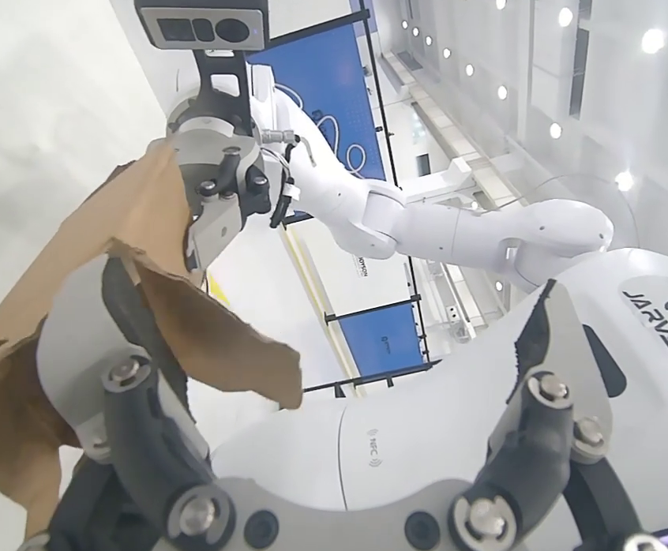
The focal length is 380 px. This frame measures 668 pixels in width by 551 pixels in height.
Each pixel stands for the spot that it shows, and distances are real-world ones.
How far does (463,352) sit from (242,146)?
0.333m

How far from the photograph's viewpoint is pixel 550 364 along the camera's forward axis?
88 mm

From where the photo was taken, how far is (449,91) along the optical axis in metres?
6.653

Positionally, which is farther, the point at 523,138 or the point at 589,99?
the point at 523,138

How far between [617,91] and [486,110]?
96.04 inches

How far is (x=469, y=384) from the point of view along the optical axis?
1.262 ft

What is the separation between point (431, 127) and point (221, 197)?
7.145m

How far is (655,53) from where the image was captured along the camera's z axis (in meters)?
3.392

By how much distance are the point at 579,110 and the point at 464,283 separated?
2.765 meters

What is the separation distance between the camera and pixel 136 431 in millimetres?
70

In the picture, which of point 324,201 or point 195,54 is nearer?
point 195,54

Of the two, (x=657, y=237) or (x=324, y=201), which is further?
(x=657, y=237)

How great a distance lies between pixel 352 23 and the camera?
2548 mm

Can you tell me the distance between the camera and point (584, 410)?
7.8cm

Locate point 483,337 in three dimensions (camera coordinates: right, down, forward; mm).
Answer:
(170, 71, 426)

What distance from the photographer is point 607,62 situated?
12.807 feet

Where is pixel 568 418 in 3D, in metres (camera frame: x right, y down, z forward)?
(0.046, 0.028, 0.072)
